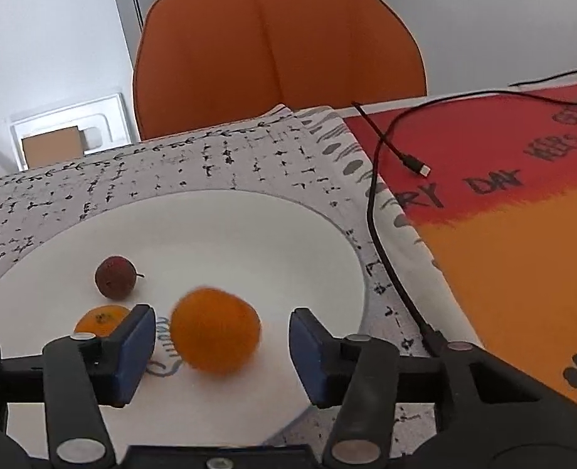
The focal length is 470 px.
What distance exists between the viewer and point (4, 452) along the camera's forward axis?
0.049 meters

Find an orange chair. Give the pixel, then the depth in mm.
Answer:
[279,53], 736 mm

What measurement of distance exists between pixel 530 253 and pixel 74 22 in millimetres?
1631

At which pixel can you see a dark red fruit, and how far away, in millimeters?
(116,277), 250 millimeters

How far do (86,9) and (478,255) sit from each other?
1.591 m

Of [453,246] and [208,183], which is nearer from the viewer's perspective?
[453,246]

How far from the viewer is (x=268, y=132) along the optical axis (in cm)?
45.0

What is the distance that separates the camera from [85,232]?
27.4 centimetres

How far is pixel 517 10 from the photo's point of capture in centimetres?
77.0

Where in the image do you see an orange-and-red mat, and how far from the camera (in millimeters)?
[552, 280], 241 millimeters

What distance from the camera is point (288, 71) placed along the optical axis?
29.31 inches

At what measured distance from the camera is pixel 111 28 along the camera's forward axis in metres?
1.442

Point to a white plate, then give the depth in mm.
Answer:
(269,229), 263 mm

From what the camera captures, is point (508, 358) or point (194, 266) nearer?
point (508, 358)

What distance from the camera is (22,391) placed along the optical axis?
0.079 metres

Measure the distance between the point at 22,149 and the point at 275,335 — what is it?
1683 millimetres

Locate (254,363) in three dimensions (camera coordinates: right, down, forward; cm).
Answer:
(-1.4, 5.9, 20.9)

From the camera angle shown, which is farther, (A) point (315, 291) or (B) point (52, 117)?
(B) point (52, 117)

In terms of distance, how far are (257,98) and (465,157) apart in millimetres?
435

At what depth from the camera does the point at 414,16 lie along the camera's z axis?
1225 mm

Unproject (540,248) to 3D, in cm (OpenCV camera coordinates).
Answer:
(16.1, 1.1, 26.7)

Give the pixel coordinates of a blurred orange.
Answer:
(216, 330)
